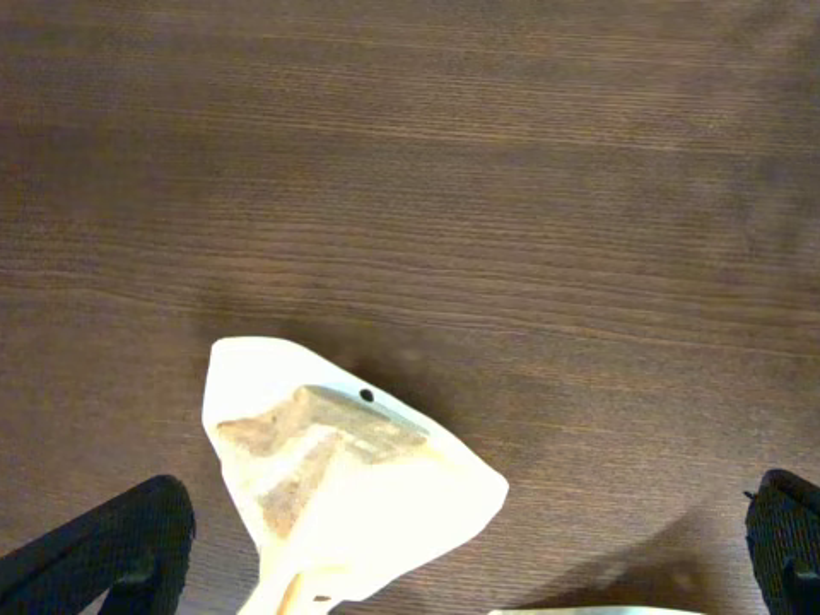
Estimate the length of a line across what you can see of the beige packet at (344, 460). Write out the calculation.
Real size ≈ 10.5 cm
Opposite edges: (228, 485), (455, 438)
Size in the image = sqrt((455 - 228)^2 + (485 - 438)^2) = 232 px
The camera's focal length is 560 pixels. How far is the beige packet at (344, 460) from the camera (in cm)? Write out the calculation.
Distance from the camera = focal length * real size / size in the image = 560 * 10.5 / 232 = 25.3 cm
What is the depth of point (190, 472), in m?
0.29
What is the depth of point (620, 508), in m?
0.27
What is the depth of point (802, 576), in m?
0.08
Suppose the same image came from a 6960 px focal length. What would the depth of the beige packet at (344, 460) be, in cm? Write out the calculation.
Distance from the camera = focal length * real size / size in the image = 6960 * 10.5 / 232 = 315.0 cm
